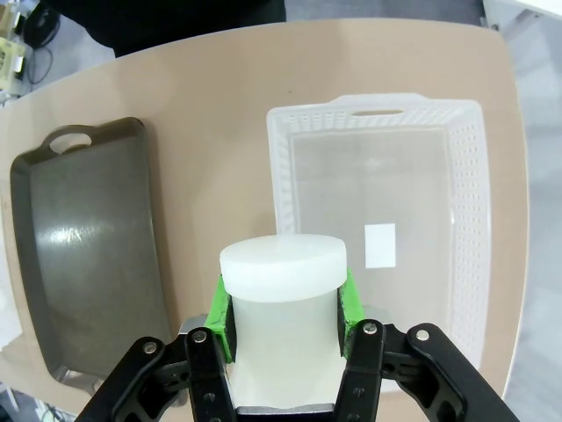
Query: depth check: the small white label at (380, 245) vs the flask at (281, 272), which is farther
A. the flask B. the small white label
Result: B.
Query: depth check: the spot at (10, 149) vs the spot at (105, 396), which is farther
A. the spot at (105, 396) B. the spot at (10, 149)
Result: B.
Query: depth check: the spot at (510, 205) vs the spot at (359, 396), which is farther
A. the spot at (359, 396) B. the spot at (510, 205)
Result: B.
